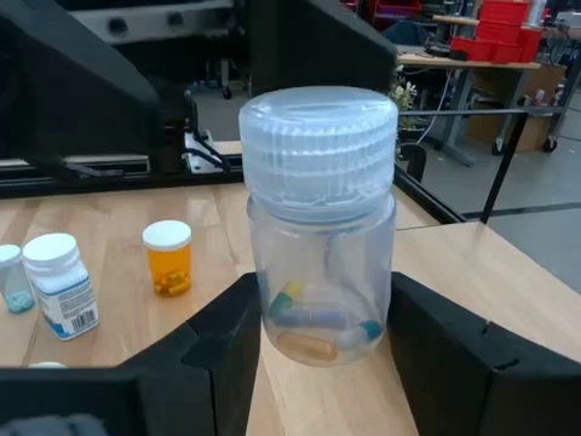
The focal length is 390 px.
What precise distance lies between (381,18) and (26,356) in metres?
4.27

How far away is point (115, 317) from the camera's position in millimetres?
360

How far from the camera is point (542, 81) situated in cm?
295.9

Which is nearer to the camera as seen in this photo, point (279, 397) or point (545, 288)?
point (279, 397)

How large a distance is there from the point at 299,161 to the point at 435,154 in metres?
3.26

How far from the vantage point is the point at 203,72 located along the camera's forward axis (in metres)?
0.16

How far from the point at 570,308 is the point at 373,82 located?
0.35 m

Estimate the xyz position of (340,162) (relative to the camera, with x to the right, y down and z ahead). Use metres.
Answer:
(0.010, -0.011, 0.075)

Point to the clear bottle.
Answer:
(320, 230)

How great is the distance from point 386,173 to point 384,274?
0.03m

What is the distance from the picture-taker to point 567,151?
3.36 meters

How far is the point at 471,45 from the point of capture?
98.83 inches

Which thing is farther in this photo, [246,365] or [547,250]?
[547,250]

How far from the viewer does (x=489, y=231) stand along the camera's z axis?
0.45 metres

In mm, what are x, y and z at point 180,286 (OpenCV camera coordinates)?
(-110, 68, 388)

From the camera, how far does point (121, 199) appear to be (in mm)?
552

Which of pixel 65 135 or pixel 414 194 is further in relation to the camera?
pixel 414 194

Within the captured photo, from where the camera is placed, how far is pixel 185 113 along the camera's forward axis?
548 millimetres
